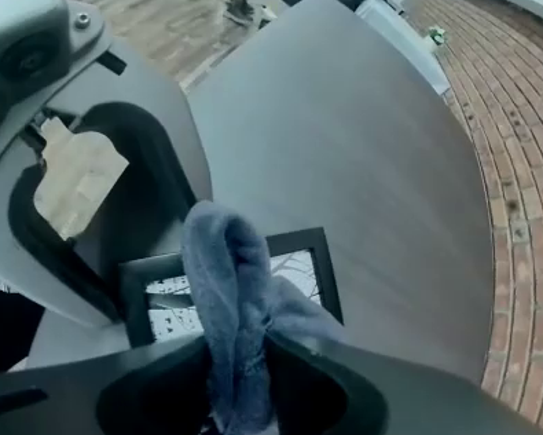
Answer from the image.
Q1. So how far away from us is the bunched blue cloth at pixel (x=228, y=284) in this picture?
A1. 0.097 m

Q2. Compared with the surface at (x=320, y=230), is the surface at (x=380, y=194) closer to the camera? Write 1 for yes and 0 for no.
A2. 0

Q3. How far does the surface at (x=129, y=61) lie from the point of view of this shot?
A3. 0.063 m

